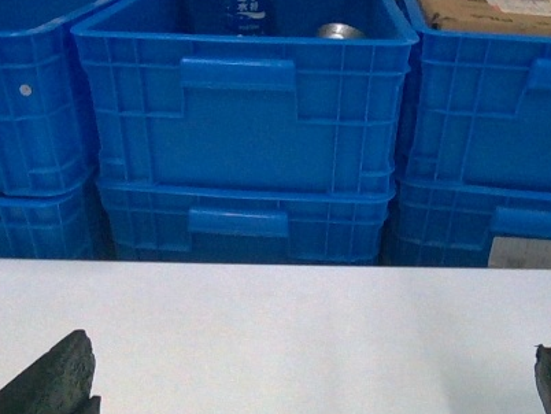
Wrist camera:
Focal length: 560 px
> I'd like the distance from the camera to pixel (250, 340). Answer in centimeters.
46.9 centimeters
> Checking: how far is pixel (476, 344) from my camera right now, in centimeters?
46.5 centimeters
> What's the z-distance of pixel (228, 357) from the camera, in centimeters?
45.2 centimeters
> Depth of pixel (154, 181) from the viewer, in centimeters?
58.8 centimeters
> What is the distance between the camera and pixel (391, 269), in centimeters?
55.4 centimeters
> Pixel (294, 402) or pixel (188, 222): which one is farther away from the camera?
pixel (188, 222)
